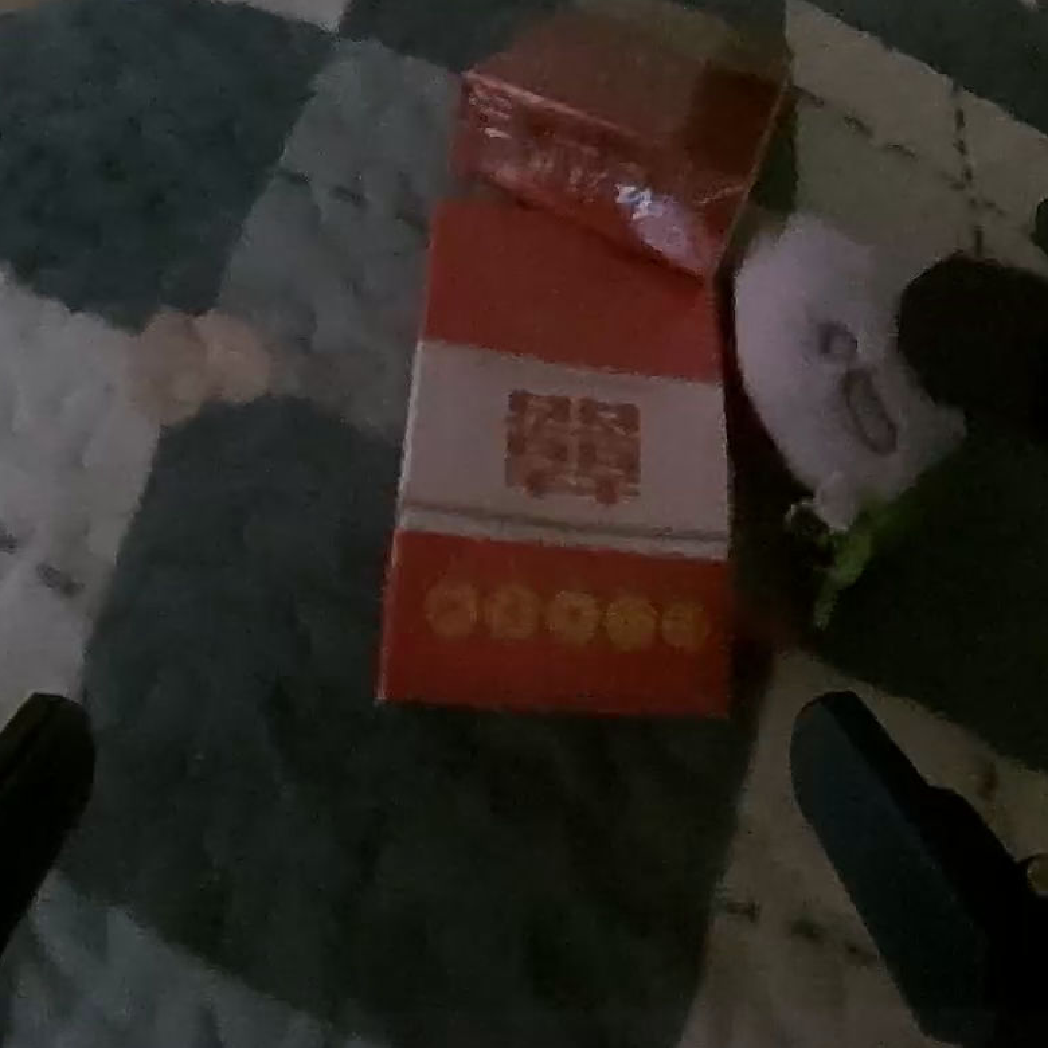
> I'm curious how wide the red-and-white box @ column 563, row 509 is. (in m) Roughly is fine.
Approximately 0.06 m
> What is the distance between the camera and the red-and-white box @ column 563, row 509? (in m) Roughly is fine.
Approximately 0.13 m
